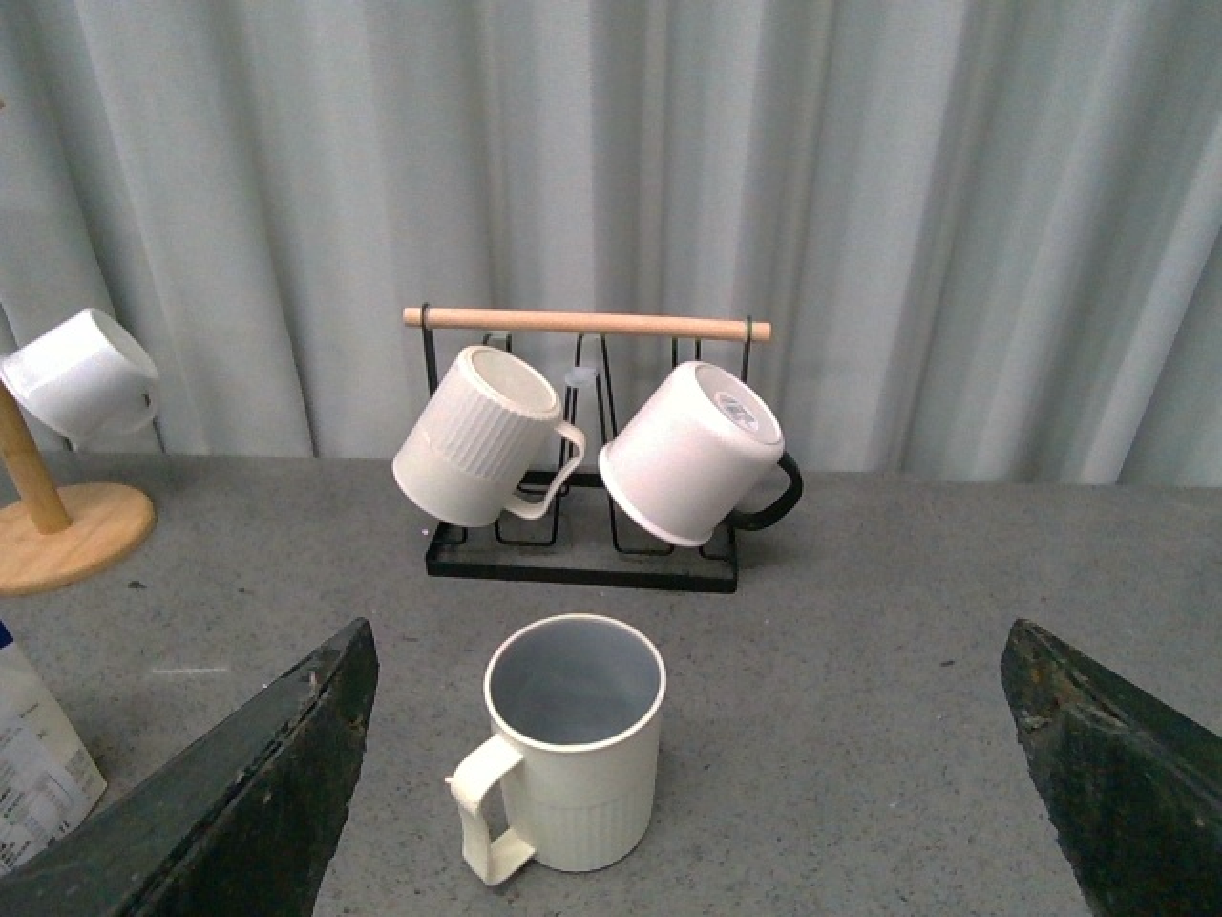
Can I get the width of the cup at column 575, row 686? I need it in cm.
about 7.6 centimetres
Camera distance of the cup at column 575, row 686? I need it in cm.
about 40.5 centimetres
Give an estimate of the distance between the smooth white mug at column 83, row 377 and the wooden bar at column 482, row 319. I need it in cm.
about 27.2 centimetres
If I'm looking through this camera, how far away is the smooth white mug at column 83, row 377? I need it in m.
about 0.510 metres
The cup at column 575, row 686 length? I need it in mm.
about 118 millimetres
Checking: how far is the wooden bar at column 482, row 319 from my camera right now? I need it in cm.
about 52.2 centimetres
